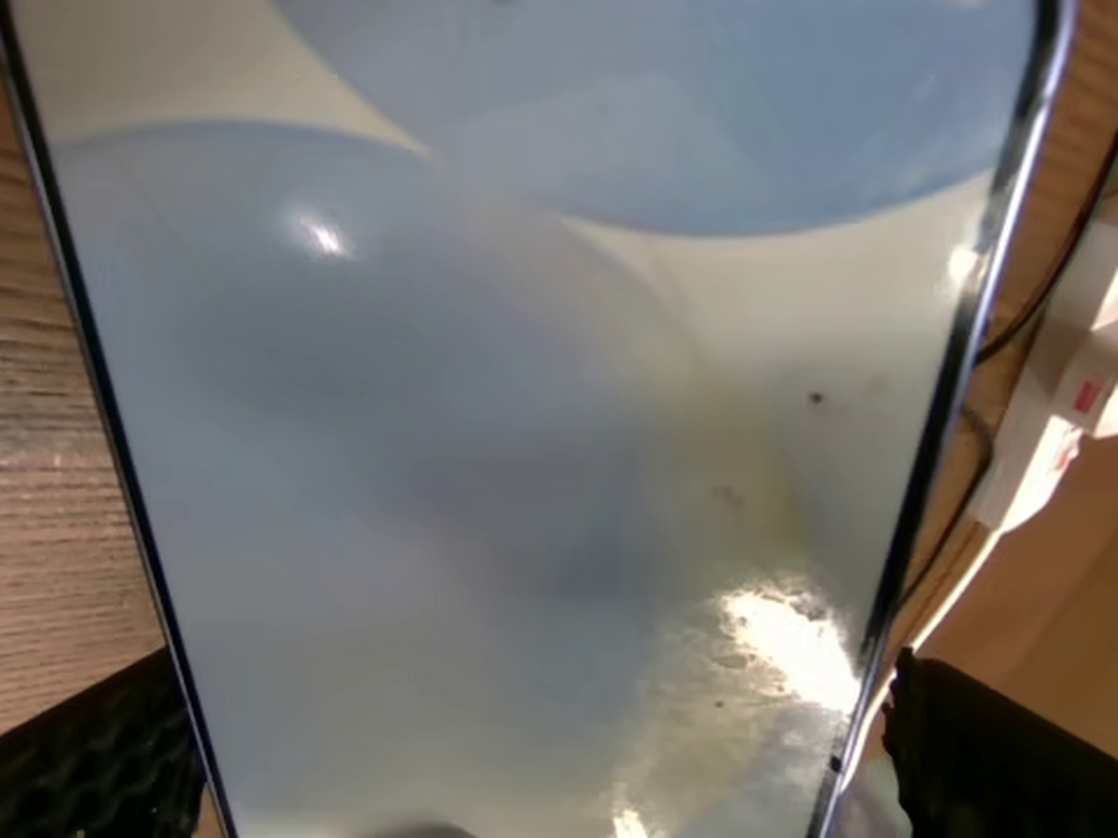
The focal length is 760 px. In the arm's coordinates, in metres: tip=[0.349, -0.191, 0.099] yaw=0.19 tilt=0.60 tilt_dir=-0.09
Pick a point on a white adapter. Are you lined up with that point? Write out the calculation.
White adapter: pixel (1107, 361)
Where the gripper would land if lowered straight down: (555, 688)
Gap right in the image ≈ 0.362 m
Gap up in the image ≈ -0.099 m, ignoring height (the point only appears above the landing spot because of the viewpoint)
Image right, in the arm's axes = (cos(yaw), sin(yaw)) = (cos(0.19), sin(0.19)) = (0.982, 0.189)
Image up, in the arm's axes = (-sin(yaw), cos(yaw)) = (-0.189, 0.982)
Move = gap right × image right + gap up × image up = 0.362 × (0.982, 0.189) + (-0.099) × (-0.189, 0.982) = (0.374, -0.029) m
Target = tip + move = (0.349, -0.191) + (0.374, -0.029) = (0.723, -0.220) m
Distance to move = √(0.374² + (-0.029)²) = 0.375 m
Lined up (within 0.02 m)? 0.375 ≥ 0.02, so no
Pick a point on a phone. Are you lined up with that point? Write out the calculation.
Phone: pixel (527, 264)
Where the gripper would land if lowered straight down: (555, 688)
Gap right in the image ≈ 0.003 m
Gap up in the image ≈ 0.052 m
Image right, in the arm's axes = (cos(yaw), sin(yaw)) = (cos(0.19), sin(0.19)) = (0.982, 0.189)
Image up, in the arm's axes = (-sin(yaw), cos(yaw)) = (-0.189, 0.982)
Move = gap right × image right + gap up × image up = 0.003 × (0.982, 0.189) + 0.052 × (-0.189, 0.982) = (-0.007, 0.052) m
Target = tip + move = (0.349, -0.191) + (-0.007, 0.052) = (0.342, -0.139) m
Distance to move = √((-0.007)² + 0.052²) = 0.052 m
Lined up (within 0.02 m)? 0.052 ≥ 0.02, so no
